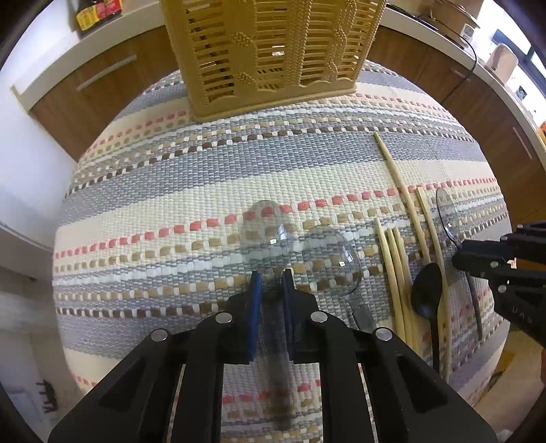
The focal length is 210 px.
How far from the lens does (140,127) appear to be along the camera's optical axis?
0.546ft

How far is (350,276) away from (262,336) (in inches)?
2.72

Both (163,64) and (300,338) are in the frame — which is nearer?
(300,338)

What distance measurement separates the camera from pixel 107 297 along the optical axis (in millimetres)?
116

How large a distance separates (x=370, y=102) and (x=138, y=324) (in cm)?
29.9

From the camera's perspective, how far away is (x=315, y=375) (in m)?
0.109

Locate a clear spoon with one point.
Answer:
[268,232]

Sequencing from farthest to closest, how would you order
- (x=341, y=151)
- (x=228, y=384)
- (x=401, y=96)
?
1. (x=401, y=96)
2. (x=341, y=151)
3. (x=228, y=384)

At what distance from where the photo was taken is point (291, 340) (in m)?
0.072

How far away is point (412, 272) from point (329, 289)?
0.230ft

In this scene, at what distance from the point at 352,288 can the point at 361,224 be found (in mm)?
47

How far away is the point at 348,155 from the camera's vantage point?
16.0cm

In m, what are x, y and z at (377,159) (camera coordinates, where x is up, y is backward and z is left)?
(0.058, -0.161, -0.091)

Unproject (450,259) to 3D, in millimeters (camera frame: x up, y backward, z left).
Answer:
(-29, -136, -158)

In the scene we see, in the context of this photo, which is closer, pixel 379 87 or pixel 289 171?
pixel 289 171

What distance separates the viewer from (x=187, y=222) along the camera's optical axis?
0.137 m

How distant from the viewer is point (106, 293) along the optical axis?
4.60 inches

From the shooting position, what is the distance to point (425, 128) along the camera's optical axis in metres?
0.183

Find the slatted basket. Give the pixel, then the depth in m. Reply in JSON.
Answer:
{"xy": [269, 51], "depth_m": 0.117}
